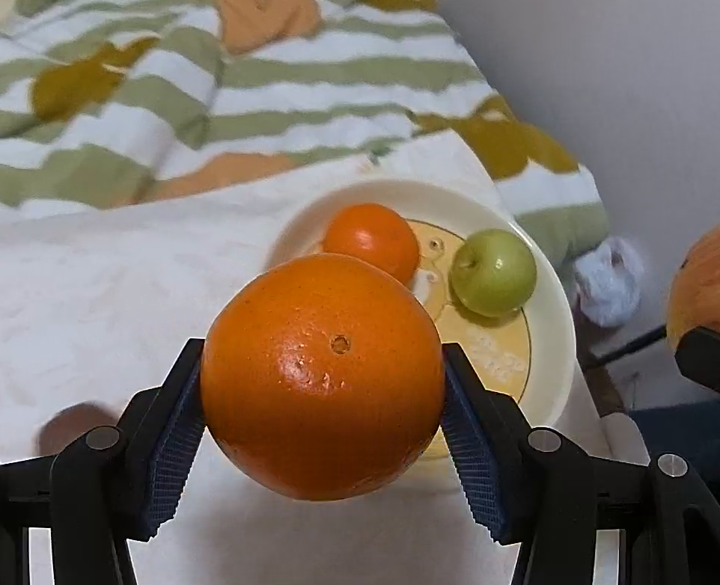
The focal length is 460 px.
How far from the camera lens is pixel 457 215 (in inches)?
12.46

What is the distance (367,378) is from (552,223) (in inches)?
19.81

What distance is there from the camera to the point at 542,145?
0.54 m

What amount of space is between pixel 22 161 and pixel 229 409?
0.60m

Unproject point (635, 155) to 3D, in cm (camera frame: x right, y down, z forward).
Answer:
(48.9, -22.0, 67.9)

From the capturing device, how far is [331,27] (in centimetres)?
74.1

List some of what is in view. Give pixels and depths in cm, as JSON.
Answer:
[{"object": "big orange", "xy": [323, 377], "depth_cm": 8.5}, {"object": "cream plate", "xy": [550, 343], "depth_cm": 28.1}, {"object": "green apple", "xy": [494, 272], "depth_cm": 26.4}]

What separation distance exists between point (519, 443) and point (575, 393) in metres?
0.24

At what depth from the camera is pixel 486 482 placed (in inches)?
3.02

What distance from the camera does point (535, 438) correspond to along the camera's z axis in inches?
3.12

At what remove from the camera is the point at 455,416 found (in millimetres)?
99

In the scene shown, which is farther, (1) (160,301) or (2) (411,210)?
(2) (411,210)

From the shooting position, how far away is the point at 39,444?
6.71 inches

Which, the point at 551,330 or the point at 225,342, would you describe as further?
the point at 551,330

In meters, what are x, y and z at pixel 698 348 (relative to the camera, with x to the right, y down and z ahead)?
(0.115, 0.023, 0.125)

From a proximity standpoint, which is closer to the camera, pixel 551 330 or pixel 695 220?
pixel 551 330

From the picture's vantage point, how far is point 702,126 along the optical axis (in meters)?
0.54

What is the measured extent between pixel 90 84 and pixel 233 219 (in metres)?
0.43
